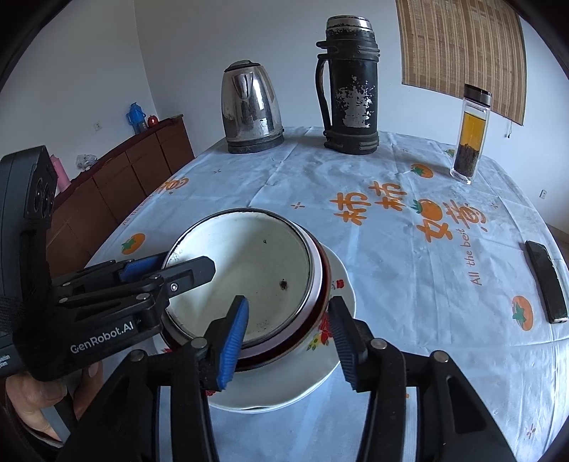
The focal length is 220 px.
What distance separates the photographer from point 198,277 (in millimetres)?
143

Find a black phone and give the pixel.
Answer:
(546, 286)

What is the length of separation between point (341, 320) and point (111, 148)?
2613 mm

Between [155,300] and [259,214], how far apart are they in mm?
102

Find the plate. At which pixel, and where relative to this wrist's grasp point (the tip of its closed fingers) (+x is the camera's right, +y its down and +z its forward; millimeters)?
[341, 284], offset (45, -3, 46)

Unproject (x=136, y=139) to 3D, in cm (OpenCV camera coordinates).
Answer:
(-144.0, -101.2, 154.0)

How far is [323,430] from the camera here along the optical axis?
125 mm

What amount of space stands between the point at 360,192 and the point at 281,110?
1.654 meters

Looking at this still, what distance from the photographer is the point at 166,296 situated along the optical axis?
11.3cm

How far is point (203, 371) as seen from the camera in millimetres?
65

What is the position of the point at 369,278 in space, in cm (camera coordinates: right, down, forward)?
(9.0, 3.7, 22.4)

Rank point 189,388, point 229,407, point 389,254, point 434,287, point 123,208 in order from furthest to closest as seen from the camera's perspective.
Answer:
1. point 123,208
2. point 389,254
3. point 434,287
4. point 229,407
5. point 189,388

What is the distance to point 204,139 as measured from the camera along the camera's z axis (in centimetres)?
206.3

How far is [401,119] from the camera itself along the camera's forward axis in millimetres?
1329

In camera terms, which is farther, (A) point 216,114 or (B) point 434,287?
(A) point 216,114

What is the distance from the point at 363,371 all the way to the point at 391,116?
183.3 cm

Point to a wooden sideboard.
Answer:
(117, 185)

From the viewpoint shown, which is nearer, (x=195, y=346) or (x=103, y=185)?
(x=195, y=346)

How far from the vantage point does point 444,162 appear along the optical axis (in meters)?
0.412

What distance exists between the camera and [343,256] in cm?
25.1
